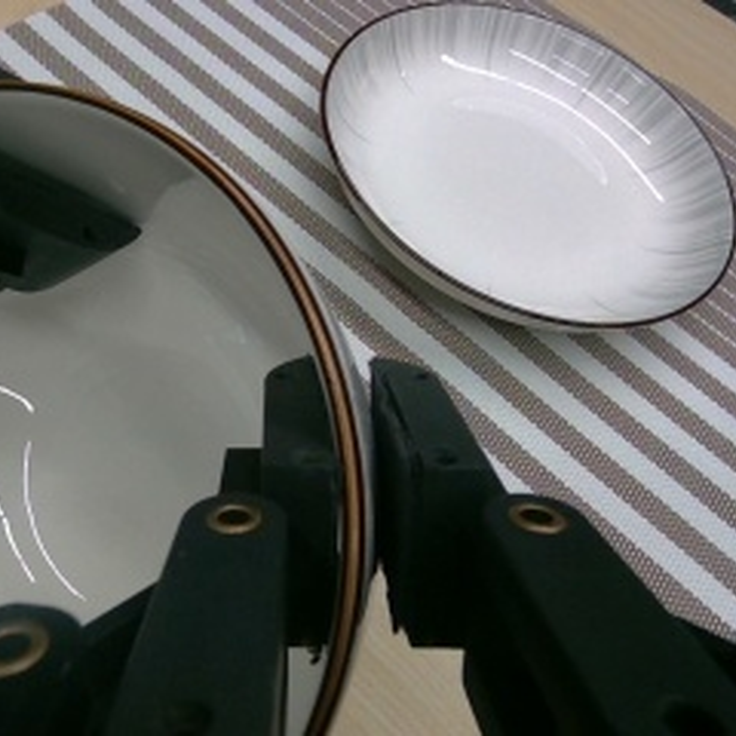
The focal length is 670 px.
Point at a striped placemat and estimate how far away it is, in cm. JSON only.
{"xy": [728, 424], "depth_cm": 26.6}
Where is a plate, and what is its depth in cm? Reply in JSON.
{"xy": [529, 167], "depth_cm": 30.6}
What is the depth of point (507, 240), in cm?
28.3
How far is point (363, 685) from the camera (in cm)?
19.8
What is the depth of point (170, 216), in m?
0.096
